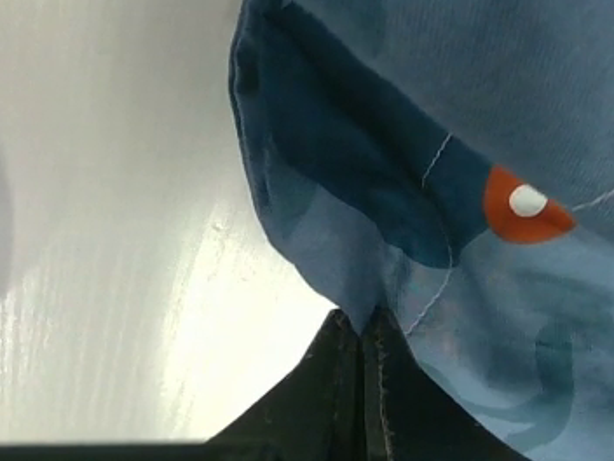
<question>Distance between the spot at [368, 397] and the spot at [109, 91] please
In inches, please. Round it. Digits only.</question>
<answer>4</answer>
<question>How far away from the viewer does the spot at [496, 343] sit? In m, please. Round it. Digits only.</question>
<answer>0.18</answer>
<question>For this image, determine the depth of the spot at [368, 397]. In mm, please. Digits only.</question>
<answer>95</answer>
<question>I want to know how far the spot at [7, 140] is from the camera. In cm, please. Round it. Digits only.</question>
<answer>16</answer>
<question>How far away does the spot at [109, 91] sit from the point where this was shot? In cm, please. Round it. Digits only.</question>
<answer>15</answer>
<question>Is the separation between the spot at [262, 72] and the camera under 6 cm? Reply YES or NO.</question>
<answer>NO</answer>
